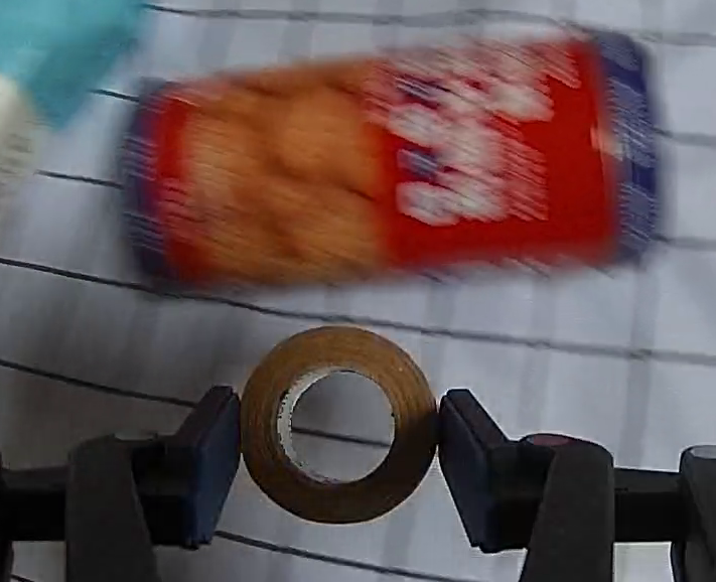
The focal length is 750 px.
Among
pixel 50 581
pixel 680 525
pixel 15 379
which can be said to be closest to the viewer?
pixel 680 525

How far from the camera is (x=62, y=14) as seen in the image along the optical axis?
0.249 meters

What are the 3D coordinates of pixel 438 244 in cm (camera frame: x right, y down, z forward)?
(2.1, -1.2, 19.3)

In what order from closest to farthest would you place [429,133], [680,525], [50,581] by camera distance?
[680,525] → [429,133] → [50,581]

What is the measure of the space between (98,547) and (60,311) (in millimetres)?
215

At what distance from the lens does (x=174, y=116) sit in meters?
0.208

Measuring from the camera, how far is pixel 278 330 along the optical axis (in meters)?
0.255

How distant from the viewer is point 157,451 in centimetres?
10.5

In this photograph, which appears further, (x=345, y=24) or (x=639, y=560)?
(x=345, y=24)

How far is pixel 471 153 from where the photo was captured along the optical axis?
7.35 inches

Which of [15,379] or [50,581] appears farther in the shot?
[15,379]

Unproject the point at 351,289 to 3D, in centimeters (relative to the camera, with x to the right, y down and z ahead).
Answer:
(-0.2, -0.1, 25.0)

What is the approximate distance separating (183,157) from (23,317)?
0.372 ft

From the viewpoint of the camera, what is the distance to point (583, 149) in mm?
181

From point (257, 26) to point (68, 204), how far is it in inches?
4.09

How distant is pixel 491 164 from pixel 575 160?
0.070ft

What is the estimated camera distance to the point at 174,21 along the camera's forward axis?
292mm

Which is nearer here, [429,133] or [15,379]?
[429,133]

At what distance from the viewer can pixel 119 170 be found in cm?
28.3

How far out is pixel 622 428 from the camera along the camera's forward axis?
0.227 meters

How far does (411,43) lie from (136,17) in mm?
111

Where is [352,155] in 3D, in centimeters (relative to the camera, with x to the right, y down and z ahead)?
(-0.1, -3.5, 19.3)

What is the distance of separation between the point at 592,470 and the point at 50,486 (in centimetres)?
7.1
